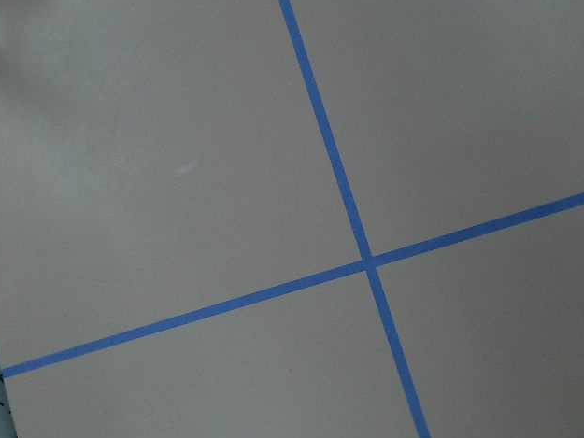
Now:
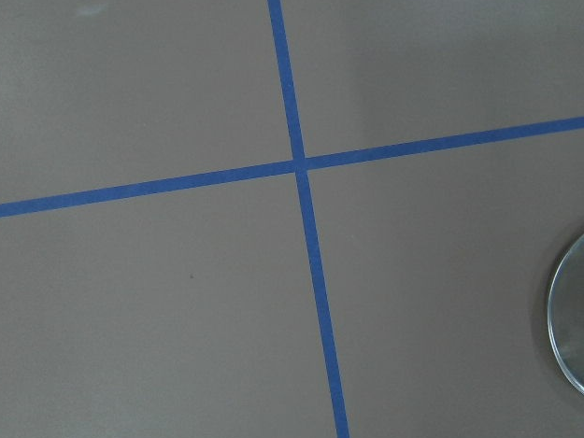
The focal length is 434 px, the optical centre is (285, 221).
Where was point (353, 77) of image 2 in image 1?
[404, 179]
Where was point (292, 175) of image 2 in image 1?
[363, 273]
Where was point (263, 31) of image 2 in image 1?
[319, 156]
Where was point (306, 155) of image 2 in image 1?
[373, 254]
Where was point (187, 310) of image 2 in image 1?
[291, 400]
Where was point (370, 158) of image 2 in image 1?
[432, 248]
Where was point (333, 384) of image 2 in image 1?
out of view
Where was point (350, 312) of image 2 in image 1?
[436, 390]
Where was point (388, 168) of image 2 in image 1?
[450, 254]
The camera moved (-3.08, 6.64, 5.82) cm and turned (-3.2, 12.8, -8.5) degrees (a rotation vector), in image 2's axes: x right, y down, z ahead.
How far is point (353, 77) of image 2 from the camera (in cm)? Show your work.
Match in image 1: (404, 179)
Lens distortion: small
Corrected for the turn = (404, 179) rotated by (3.2, -12.8, 8.5) degrees = (311, 167)
Shift in y = 167 - 77 = 90 px
Pixels from centre = 167 - 221 = -54 px
Depth = (focal length * move down - pixels from centre * move ahead) / shift = (434 * 6.64 - (-54) * 5.82) / 90 = (2881.76 - (-314.28)) / 90 = 3196.04 / 90 = 35.5 cm
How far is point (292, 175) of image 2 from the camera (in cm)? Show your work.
Match in image 1: (363, 273)
Lens distortion: small
Corrected for the turn = (363, 273) rotated by (3.2, -12.8, 8.5) degrees = (259, 252)
Shift in y = 252 - 175 = 77 px
Pixels from centre = 252 - 221 = 31 px
Depth = (focal length * move down - pixels from centre * move ahead) / shift = (434 * 6.64 - 31 * 5.82) / 77 = (2881.76 - 180.42) / 77 = 2701.34 / 77 = 35.1 cm
